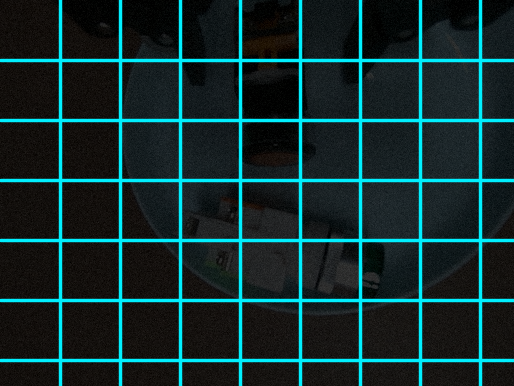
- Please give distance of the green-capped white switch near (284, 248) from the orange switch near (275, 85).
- 6.4 cm
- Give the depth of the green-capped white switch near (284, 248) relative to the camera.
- 11.9 cm
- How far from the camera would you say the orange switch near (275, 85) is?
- 12.5 cm
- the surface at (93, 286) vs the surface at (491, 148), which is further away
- The surface at (93, 286)
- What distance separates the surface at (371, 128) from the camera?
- 14.9 cm
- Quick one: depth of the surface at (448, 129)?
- 14.1 cm
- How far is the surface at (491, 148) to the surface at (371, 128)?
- 5.1 cm
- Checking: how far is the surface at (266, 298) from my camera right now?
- 13.4 cm
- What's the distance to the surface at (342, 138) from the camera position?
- 15.1 cm
